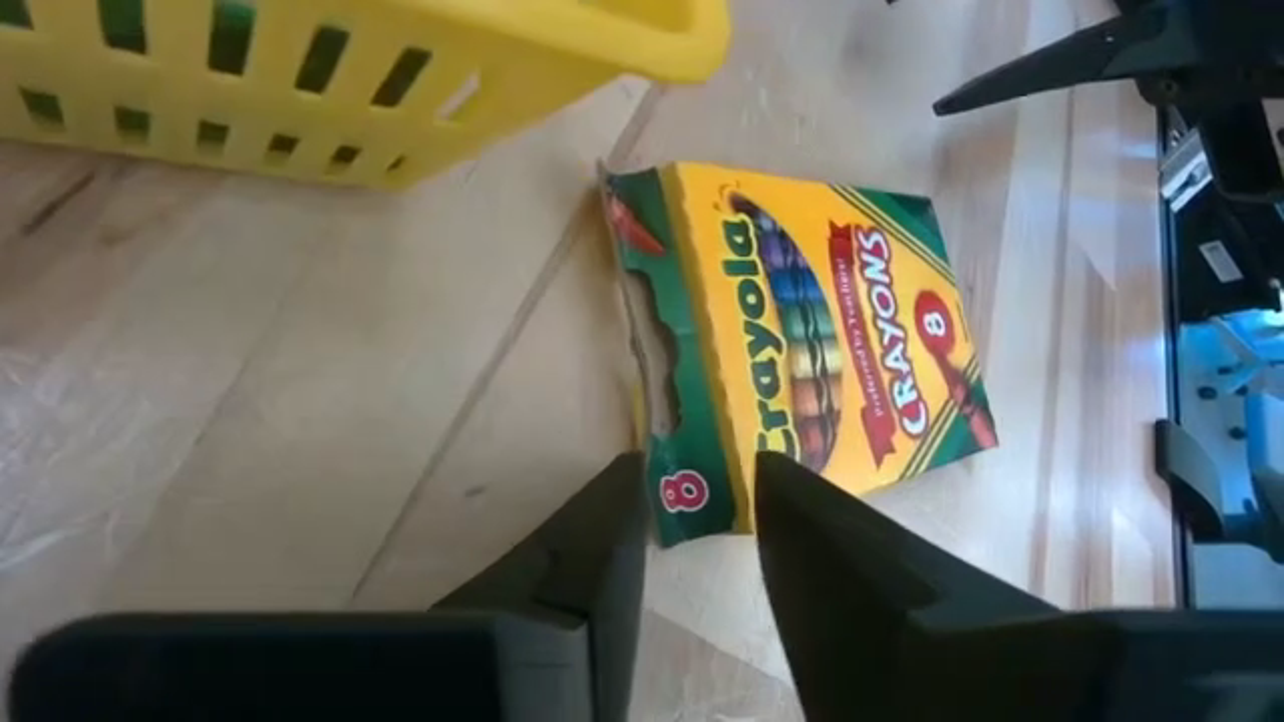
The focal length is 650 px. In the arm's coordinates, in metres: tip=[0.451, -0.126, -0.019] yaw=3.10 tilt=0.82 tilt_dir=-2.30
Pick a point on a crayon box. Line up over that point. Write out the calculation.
Crayon box: pixel (815, 329)
Where the gripper would land: (667, 484)
Offset right in the image ≈ 0.036 m
Offset up in the image ≈ 0.035 m
Image right, in the arm's axes = (cos(yaw), sin(yaw)) = (cos(3.10), sin(3.10)) = (-0.999, 0.042)
Image up, in the arm's axes = (-sin(yaw), cos(yaw)) = (-0.042, -0.999)
Move = offset right × image right + offset up × image up = 0.036 × (-0.999, 0.042) + 0.035 × (-0.042, -0.999) = (-0.037, -0.033) m
New position = tip + move = (0.451, -0.126) + (-0.037, -0.033) = (0.414, -0.159) m
Distance to move = √((-0.037)² + (-0.033)²) = 0.050 m
Lined up to begin with (within 0.02 m)? 0.050 ≥ 0.02, so no
